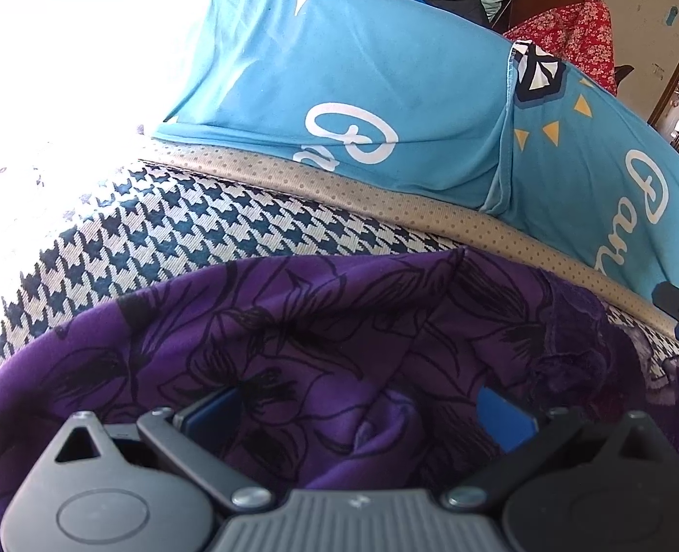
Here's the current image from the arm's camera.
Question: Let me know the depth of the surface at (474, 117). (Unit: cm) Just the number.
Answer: 26.6

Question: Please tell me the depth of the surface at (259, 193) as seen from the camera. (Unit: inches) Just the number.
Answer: 11.0

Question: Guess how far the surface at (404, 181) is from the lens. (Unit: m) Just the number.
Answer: 0.302

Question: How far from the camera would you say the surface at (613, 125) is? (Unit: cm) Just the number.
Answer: 25.0

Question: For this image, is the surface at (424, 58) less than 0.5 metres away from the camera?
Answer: yes

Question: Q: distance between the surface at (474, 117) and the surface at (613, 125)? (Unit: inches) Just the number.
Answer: 5.7

